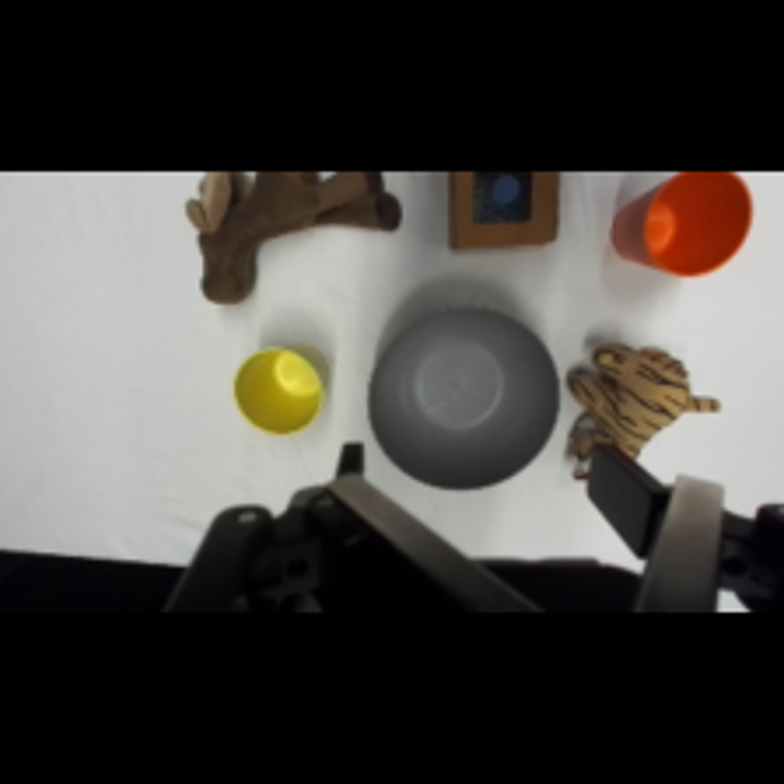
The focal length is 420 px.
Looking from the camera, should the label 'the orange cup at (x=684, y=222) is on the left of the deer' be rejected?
Yes.

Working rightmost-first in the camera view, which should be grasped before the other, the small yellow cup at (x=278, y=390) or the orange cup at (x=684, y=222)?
The orange cup.

